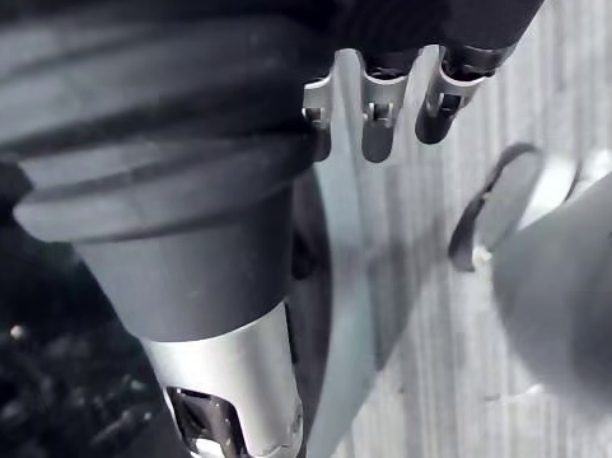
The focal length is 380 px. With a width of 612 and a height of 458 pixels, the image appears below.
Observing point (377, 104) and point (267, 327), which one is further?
point (377, 104)

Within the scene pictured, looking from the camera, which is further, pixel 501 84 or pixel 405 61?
pixel 501 84

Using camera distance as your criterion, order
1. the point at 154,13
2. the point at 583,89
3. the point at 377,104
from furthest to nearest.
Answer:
the point at 583,89, the point at 377,104, the point at 154,13

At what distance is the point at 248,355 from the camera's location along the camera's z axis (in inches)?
2.57

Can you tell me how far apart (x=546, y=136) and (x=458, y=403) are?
1.361 ft

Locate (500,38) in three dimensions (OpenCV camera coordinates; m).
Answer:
(0.045, -0.044, 0.090)

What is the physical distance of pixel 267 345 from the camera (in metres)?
0.068

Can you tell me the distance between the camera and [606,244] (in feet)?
0.388

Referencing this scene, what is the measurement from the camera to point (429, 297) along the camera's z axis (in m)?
0.596

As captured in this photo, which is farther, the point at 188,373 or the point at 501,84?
the point at 501,84

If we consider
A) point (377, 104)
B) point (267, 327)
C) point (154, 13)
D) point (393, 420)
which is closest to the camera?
point (154, 13)

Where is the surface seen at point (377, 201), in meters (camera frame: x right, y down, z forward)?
(0.113, -0.043, 0.612)

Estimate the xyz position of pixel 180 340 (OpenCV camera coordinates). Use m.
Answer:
(-0.020, 0.018, 0.061)

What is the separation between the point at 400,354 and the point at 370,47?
61.7 cm

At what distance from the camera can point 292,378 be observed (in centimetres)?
7.6

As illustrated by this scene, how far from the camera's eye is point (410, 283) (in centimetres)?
60.7

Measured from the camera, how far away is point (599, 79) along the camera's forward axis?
47.3 centimetres

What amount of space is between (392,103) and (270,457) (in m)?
0.130

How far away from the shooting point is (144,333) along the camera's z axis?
0.201 feet

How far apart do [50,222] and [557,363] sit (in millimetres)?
161

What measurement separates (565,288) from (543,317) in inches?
0.77

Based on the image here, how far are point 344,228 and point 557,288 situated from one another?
0.374 meters

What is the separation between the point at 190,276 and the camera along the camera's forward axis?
57 mm
